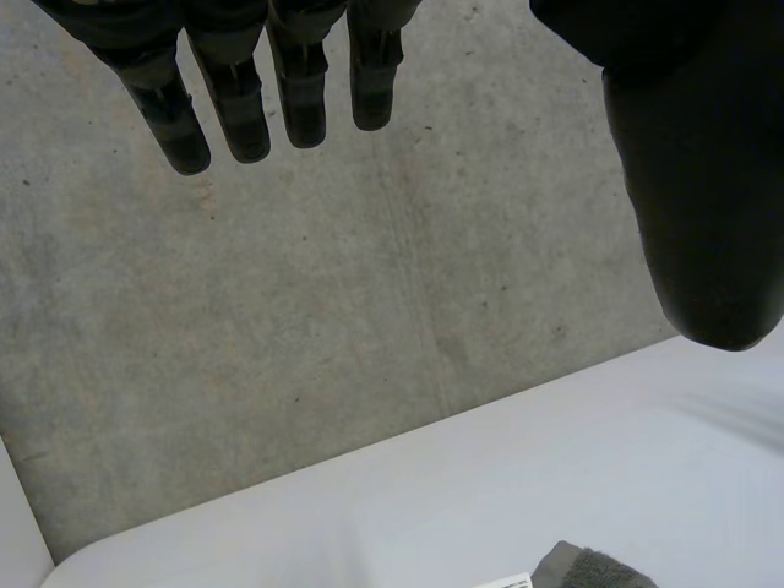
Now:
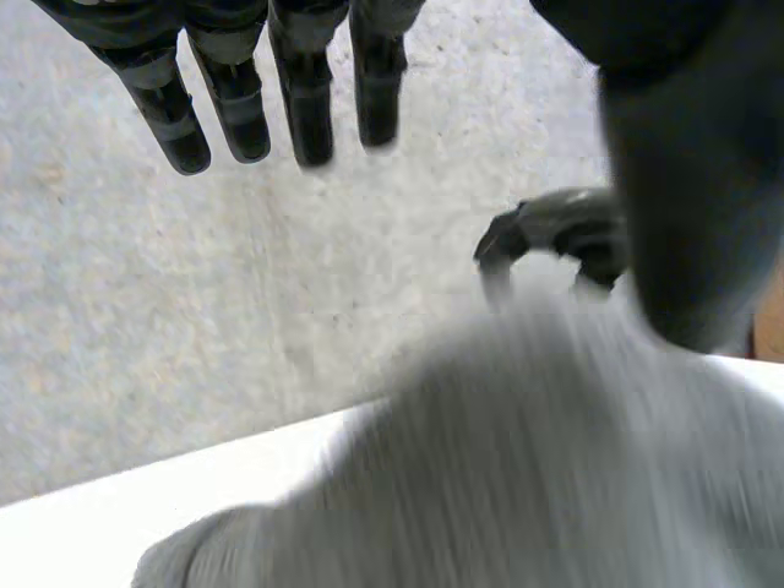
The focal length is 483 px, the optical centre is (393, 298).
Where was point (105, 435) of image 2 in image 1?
[279, 437]
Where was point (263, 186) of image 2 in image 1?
[400, 173]
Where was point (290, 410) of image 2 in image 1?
[447, 403]
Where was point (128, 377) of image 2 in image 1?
[292, 382]
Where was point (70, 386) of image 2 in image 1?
[243, 394]
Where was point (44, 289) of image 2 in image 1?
[210, 306]
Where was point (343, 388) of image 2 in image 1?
[498, 377]
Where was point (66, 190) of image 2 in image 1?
[217, 207]
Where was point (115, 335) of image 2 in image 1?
[276, 342]
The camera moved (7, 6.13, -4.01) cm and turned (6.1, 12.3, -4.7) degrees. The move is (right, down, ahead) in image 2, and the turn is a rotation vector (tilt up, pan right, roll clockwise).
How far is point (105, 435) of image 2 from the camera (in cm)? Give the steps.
In image 1: (279, 437)
Lens distortion: small
Without the rotation = (279, 437) rotated by (-6.1, -12.3, 4.7) degrees = (140, 493)
Shift in y = 493 - 435 = 58 px
Pixels from centre = 493 - 298 = 195 px
Depth = (focal length · move down - pixels from centre · move ahead) / shift = (483 · 6.13 - 195 · (-4.01)) / 58 = (2960.79 - (-781.95)) / 58 = 3742.74 / 58 = 64.5 cm
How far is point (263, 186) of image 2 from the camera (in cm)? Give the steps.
In image 1: (400, 173)
Lens distortion: small
Without the rotation = (400, 173) rotated by (-6.1, -12.3, 4.7) degrees = (304, 222)
Shift in x = 304 - 263 = 41 px
Pixels from centre = 304 - 393 = -89 px
Depth = (focal length · move right - pixels from centre · move ahead) / shift = (483 · 7 - (-89) · (-4.01)) / 41 = (3381 - 356.89) / 41 = 3024.11 / 41 = 73.8 cm
